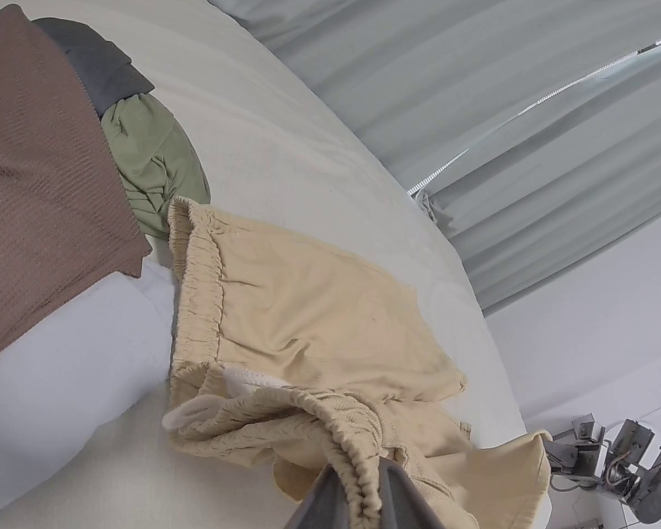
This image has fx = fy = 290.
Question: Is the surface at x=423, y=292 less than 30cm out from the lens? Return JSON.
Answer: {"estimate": false}

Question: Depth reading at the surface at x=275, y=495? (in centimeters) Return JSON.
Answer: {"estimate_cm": 15.2}

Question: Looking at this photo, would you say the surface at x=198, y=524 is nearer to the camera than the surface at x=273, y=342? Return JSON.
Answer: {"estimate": true}

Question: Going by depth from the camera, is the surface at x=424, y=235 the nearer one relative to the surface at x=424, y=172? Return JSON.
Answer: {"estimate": true}

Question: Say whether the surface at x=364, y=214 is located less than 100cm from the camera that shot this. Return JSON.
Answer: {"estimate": true}

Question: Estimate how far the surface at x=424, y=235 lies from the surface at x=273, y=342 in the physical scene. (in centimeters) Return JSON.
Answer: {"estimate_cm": 95.6}

